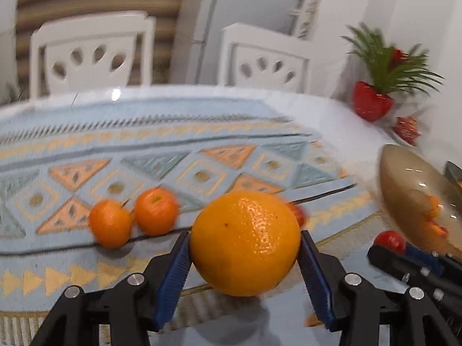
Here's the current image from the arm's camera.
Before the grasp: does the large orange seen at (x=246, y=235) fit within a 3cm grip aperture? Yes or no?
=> no
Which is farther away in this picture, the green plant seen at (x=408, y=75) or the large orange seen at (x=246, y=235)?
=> the green plant
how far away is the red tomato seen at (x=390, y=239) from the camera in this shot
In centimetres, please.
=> about 15.5cm
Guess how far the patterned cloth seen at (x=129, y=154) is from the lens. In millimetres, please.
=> about 259mm
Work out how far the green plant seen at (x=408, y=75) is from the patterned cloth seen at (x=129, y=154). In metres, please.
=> about 0.814m
